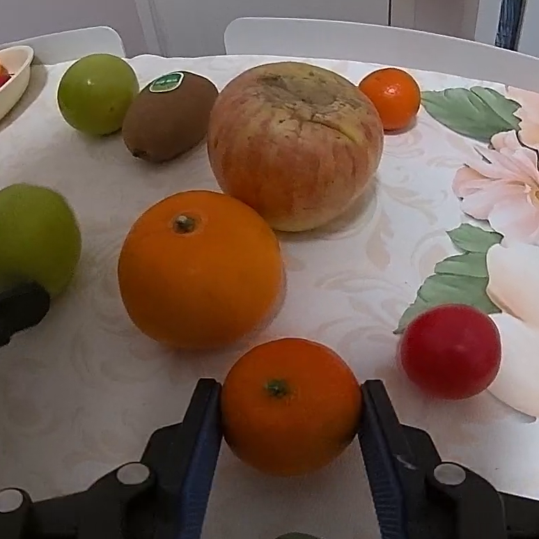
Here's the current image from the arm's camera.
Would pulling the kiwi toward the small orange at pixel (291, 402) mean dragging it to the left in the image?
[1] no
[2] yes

1

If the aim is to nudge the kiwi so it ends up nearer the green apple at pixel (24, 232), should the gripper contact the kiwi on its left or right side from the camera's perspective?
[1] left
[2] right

2

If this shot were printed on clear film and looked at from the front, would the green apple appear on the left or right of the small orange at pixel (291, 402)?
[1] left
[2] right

1

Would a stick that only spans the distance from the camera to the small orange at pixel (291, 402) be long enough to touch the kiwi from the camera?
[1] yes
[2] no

2

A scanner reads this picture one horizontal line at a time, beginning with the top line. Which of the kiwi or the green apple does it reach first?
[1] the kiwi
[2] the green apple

1

